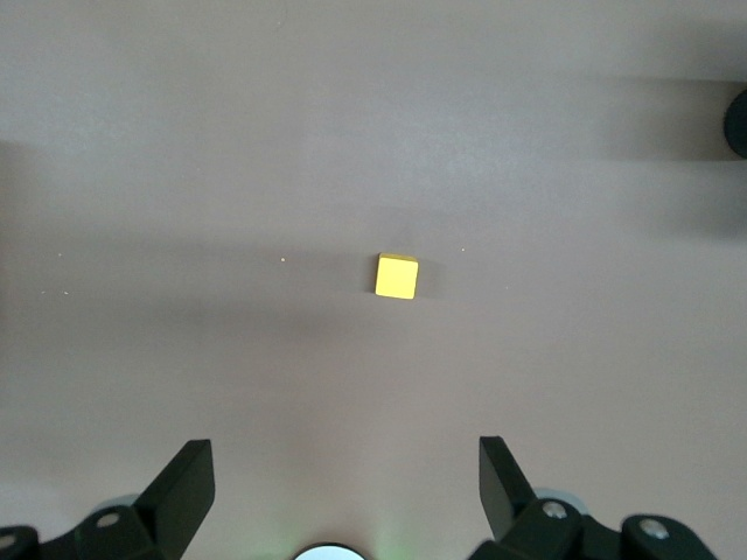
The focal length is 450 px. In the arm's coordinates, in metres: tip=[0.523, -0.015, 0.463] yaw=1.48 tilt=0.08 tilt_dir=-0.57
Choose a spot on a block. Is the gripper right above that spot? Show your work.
Block: at (396, 277)
Spot straight below the gripper: (376, 264)
Gap right in the picture ~ 0.026 m
Gap up in the picture ~ -0.009 m
Picture right, in the arm's axes = (cos(yaw), sin(yaw)) = (cos(1.48), sin(1.48)) = (0.091, 0.996)
Picture up, in the arm's axes = (-sin(yaw), cos(yaw)) = (-0.996, 0.091)
Move = gap right * picture right + gap up * picture up = 0.026 * (0.091, 0.996) + (-0.009) * (-0.996, 0.091) = (0.011, 0.025) m
Target = tip + move = (0.523, -0.015) + (0.011, 0.025) = (0.534, 0.010) m
Length of the move = sqrt(0.011**2 + 0.025**2) = 0.027 m
Lined up (within 0.02 m)? 0.027 >= 0.02, so no
